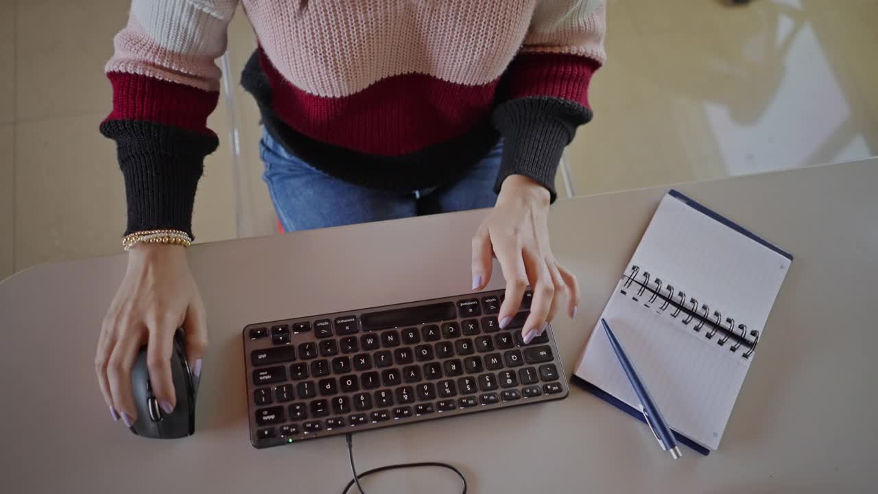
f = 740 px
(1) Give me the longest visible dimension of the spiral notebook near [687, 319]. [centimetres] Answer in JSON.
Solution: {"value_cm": 20.8}
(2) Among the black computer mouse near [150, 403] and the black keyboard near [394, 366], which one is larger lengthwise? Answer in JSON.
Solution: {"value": "black keyboard"}
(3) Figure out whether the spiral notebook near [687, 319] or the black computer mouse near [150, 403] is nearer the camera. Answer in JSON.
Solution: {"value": "black computer mouse"}
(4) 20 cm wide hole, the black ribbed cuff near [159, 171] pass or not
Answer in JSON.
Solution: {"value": true}
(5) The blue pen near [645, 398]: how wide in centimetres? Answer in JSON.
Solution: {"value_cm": 0.8}
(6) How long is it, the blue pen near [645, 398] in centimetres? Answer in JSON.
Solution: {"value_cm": 13.9}
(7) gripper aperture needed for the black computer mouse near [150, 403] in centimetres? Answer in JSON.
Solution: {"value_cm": 5.2}
